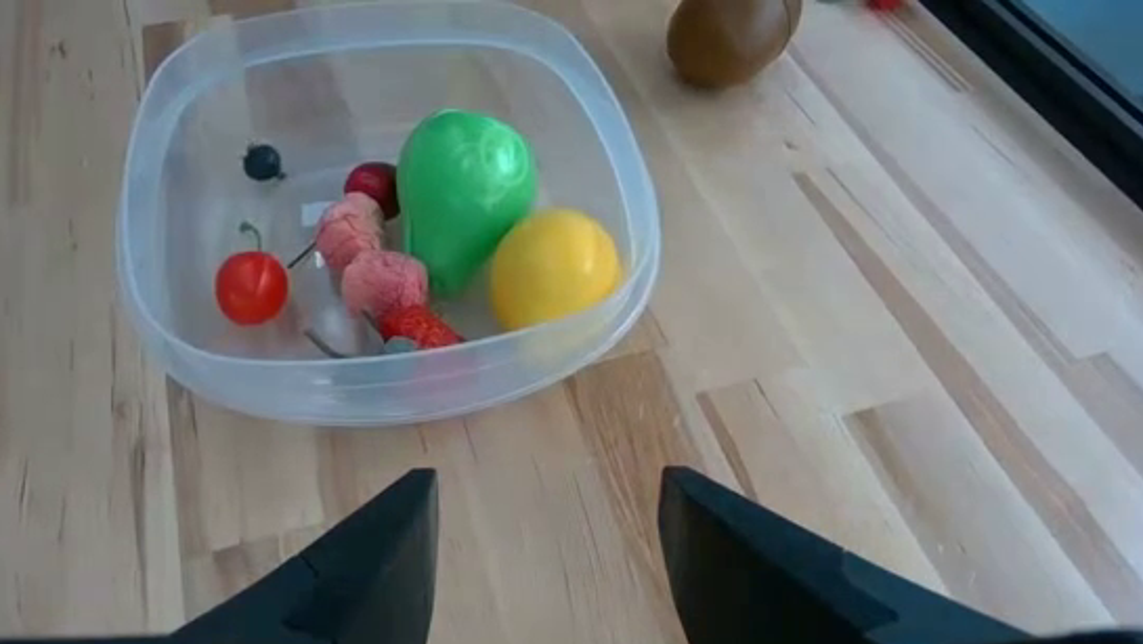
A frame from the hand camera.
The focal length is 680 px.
The yellow lemon measures 4.3 cm across.
The tub lies at roughly 27.5 cm from the camera.
